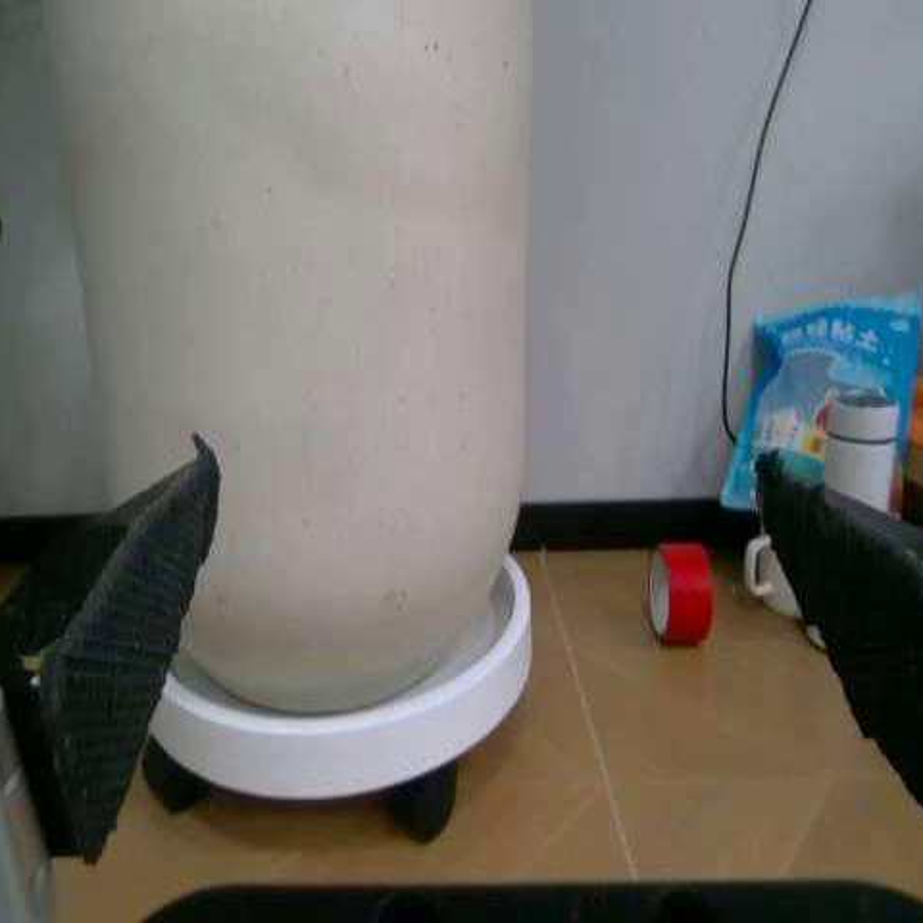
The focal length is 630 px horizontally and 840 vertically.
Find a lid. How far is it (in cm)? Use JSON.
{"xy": [862, 418], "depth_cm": 67.0}
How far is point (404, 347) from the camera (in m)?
0.428
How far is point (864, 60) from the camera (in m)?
0.858
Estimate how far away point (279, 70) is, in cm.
37.6
